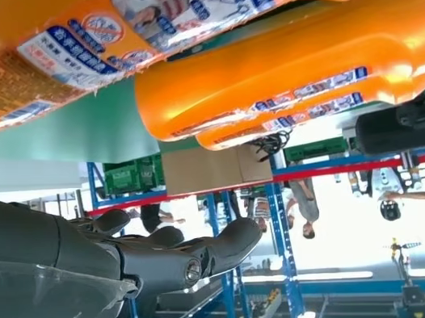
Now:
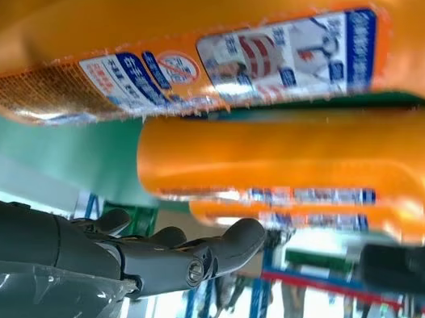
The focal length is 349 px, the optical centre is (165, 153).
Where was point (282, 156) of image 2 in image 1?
[274, 64]
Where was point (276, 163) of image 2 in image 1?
[271, 72]
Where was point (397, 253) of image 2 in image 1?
[389, 115]
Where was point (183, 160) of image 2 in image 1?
[184, 99]
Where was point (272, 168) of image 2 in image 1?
[268, 78]
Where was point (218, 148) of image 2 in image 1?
[213, 77]
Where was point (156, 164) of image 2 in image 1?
[159, 110]
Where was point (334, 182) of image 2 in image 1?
[327, 71]
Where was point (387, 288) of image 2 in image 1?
[386, 149]
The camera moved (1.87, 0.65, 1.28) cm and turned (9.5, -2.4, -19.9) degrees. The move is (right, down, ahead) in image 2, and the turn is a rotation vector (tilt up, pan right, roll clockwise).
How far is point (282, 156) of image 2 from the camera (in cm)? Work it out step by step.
In image 1: (274, 64)
Lens distortion: small
Without the rotation = (274, 64) rotated by (-9.5, 2.4, 19.9) degrees = (302, 166)
Disparity in x = 302 − 282 = 20 px
Pixels from centre = 302 − 165 = 137 px
Depth = (focal length × move right − pixels from centre × move ahead) ÷ disparity = (349 × 1.87 − 137 × 1.28) ÷ 20 = (652.63 − 175.36) ÷ 20 = 477.27 ÷ 20 = 23.9 cm
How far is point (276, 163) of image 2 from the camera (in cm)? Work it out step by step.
In image 1: (271, 72)
Lens distortion: small
Without the rotation = (271, 72) rotated by (-9.5, 2.4, 19.9) degrees = (297, 172)
Disparity in x = 297 − 276 = 21 px
Pixels from centre = 297 − 165 = 132 px
Depth = (focal length × move right − pixels from centre × move ahead) ÷ disparity = (349 × 1.87 − 132 × 1.28) ÷ 21 = (652.63 − 168.96) ÷ 21 = 483.67 ÷ 21 = 23.0 cm
